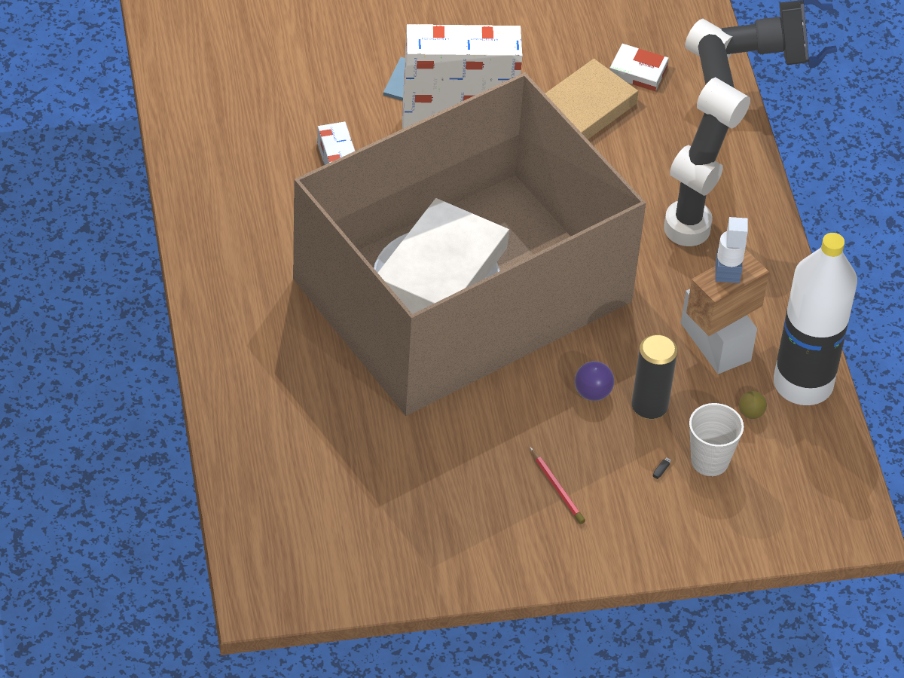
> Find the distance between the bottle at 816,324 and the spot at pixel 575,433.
The real-world distance between the bottle at 816,324 and the spot at pixel 575,433 is approximately 0.38 m.
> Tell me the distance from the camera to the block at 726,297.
The block at 726,297 sits 4.49 m from the camera.
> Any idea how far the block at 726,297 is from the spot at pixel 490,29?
The distance of the block at 726,297 from the spot at pixel 490,29 is about 0.57 m.
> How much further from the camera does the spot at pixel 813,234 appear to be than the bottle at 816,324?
Along the optical axis, the spot at pixel 813,234 is offset behind the bottle at 816,324 by 1.34 m.
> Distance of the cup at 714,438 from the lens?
The depth of the cup at 714,438 is 4.48 m.
